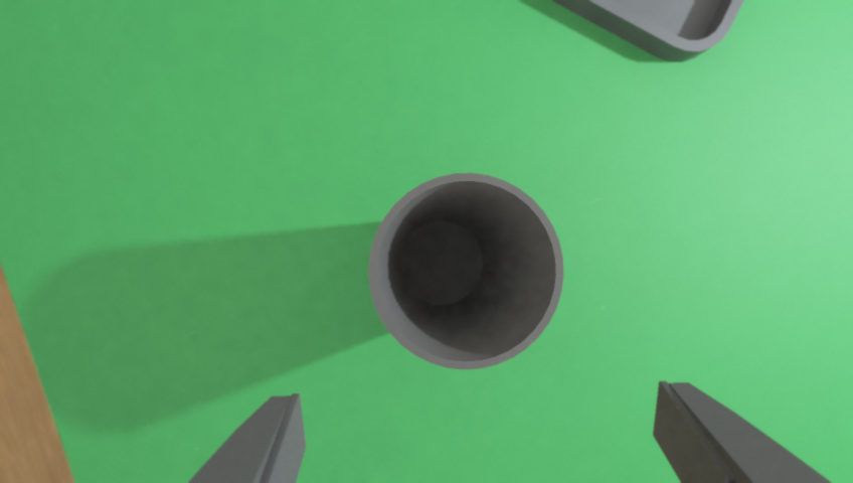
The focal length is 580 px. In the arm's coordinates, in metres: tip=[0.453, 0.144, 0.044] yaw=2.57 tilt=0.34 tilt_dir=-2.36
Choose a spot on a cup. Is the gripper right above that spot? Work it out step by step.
Cup: pixel (466, 271)
Spot straight below the gripper: (431, 330)
Error right in the picture ≈ 0.024 m
Error up in the picture ≈ 0.022 m
Picture right, in the arm's axes = (cos(yaw), sin(yaw)) = (cos(2.57), sin(2.57)) = (-0.841, 0.541)
Picture up, in the arm's axes = (-sin(yaw), cos(yaw)) = (-0.541, -0.841)
Move = error right × picture right + error up × picture up = 0.024 × (-0.841, 0.541) + 0.022 × (-0.541, -0.841) = (-0.032, -0.006) m
New position = tip + move = (0.453, 0.144) + (-0.032, -0.006) = (0.421, 0.138) m
Distance to move = √((-0.032)² + (-0.006)²) = 0.033 m
Lined up (within 0.02 m)? 0.033 ≥ 0.02, so no
